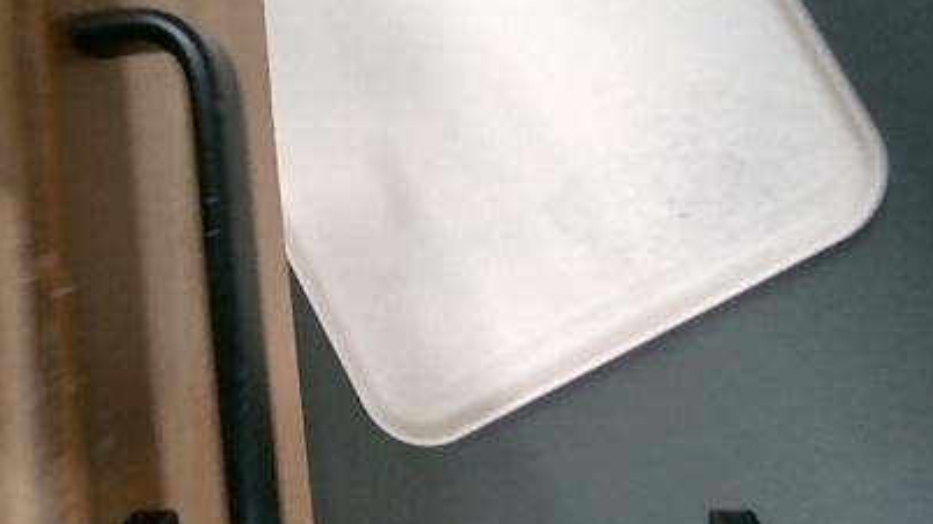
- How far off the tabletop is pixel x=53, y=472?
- 27.8 centimetres
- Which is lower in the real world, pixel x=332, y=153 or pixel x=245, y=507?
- pixel x=332, y=153
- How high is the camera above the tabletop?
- 42.8 centimetres
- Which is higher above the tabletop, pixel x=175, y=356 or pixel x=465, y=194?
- pixel x=175, y=356
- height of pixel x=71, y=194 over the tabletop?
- 26.2 centimetres
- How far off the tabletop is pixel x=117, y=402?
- 25.6 centimetres
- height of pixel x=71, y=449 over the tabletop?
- 27.3 centimetres
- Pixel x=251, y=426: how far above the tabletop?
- 25.6 centimetres
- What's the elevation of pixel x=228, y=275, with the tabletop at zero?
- 25.4 centimetres
